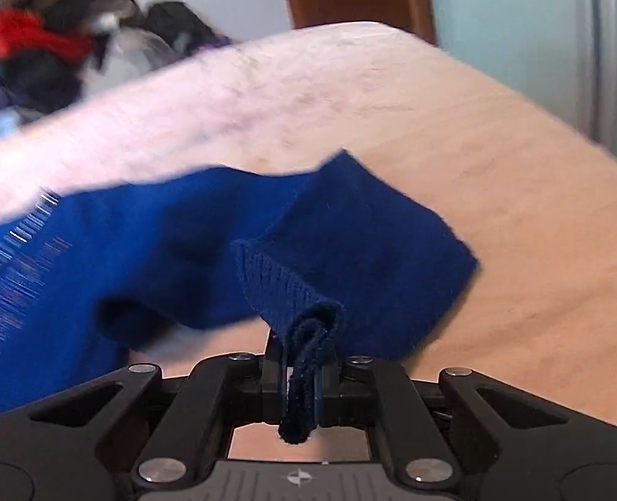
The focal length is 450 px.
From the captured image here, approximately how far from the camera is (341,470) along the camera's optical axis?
0.06 m

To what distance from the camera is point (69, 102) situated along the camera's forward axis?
1698 mm

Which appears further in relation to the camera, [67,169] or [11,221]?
[67,169]

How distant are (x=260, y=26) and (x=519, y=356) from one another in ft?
7.92

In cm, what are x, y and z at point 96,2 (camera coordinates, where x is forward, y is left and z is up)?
(174.2, 99.7, 116.4)

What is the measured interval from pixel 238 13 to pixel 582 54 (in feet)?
6.53

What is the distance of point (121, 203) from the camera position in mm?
340

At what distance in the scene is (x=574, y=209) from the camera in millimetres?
216

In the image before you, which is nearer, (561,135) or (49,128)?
(561,135)

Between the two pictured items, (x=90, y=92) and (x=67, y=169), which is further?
(x=90, y=92)

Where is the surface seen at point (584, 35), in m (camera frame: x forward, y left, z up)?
(0.568, -0.445, 0.337)

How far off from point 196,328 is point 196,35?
2112mm

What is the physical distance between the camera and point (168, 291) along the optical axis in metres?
0.21

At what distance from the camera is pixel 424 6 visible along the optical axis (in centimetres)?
123.7

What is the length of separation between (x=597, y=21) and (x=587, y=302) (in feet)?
2.00

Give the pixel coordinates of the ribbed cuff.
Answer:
[298, 311]

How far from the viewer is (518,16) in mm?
771

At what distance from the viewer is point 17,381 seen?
0.20 m
